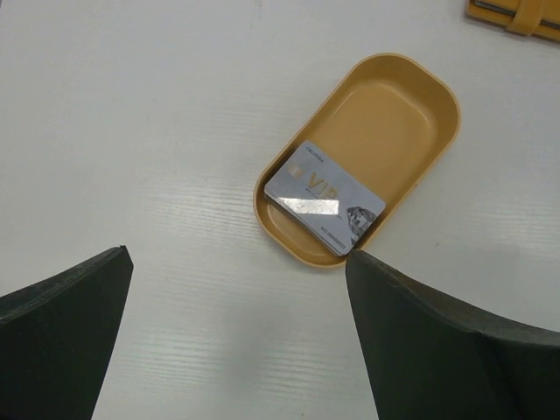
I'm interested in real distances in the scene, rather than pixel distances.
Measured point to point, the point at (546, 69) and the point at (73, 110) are 45 centimeters apart.
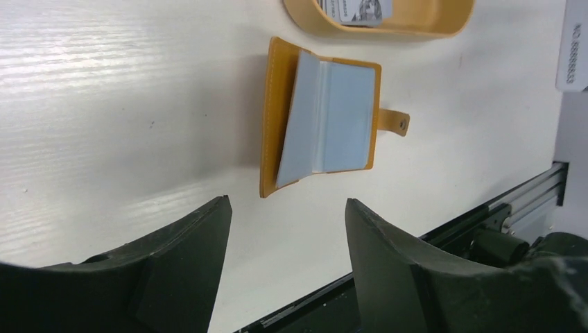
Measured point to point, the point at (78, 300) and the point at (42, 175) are 17 centimeters apart.
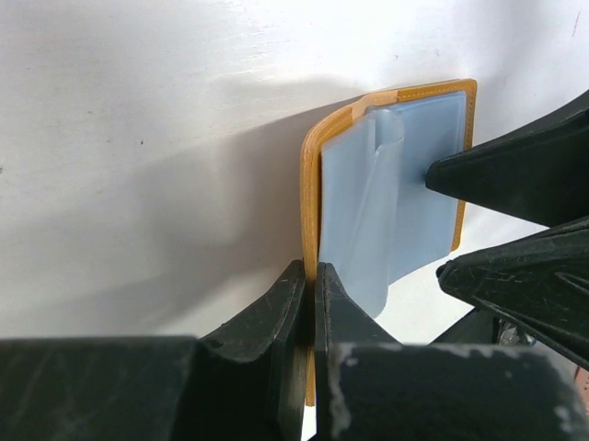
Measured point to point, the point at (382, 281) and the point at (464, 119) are 10 centimeters apart.
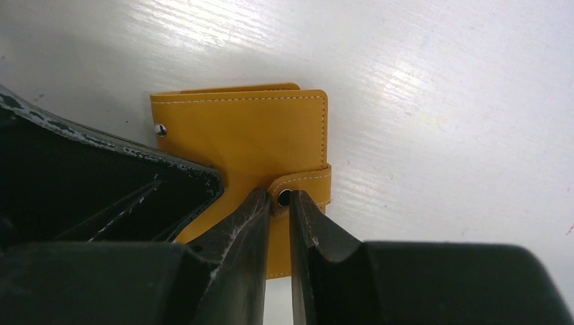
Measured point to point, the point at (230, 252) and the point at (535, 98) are 21 centimeters apart.
